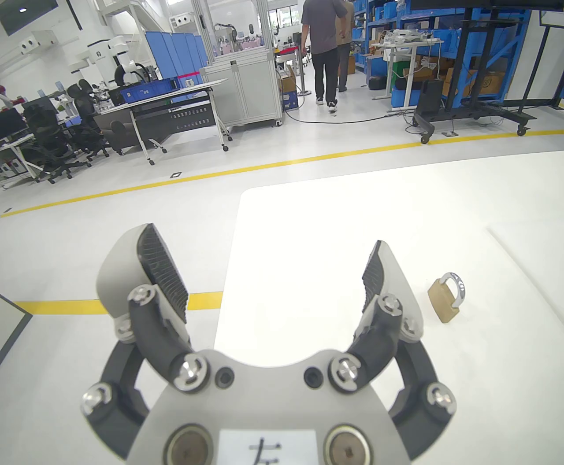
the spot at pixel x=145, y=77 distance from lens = 3.10 m
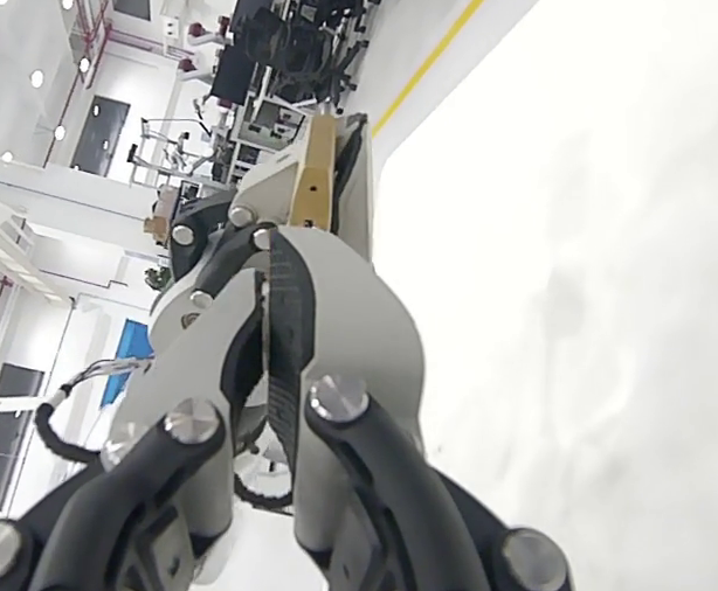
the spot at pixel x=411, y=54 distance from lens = 3.42 m
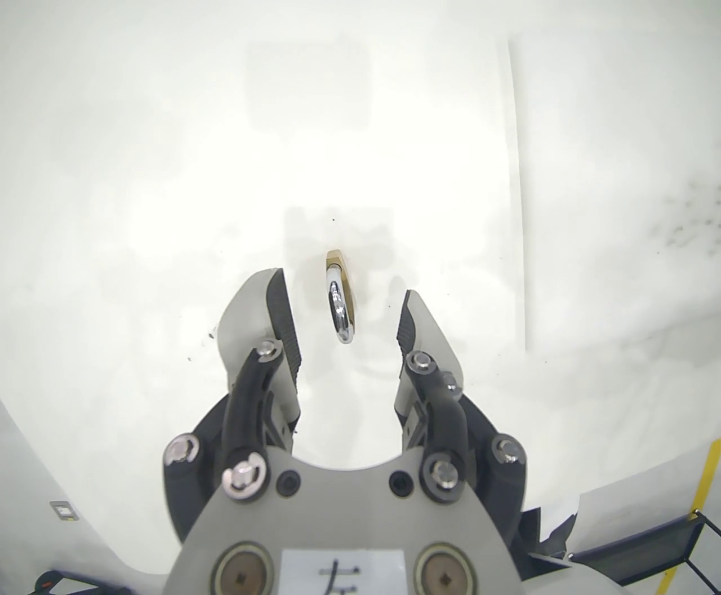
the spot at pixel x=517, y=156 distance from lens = 0.15 m
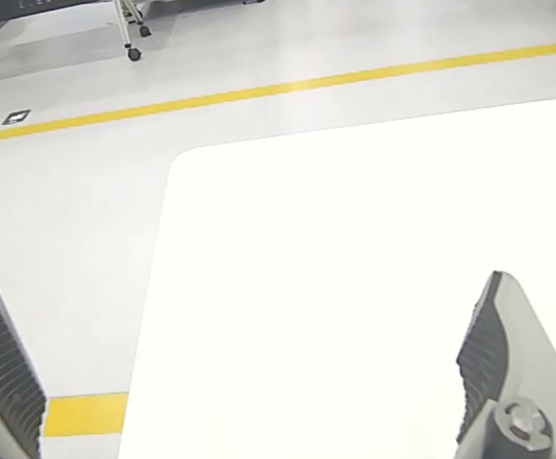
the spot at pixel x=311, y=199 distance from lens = 0.44 m
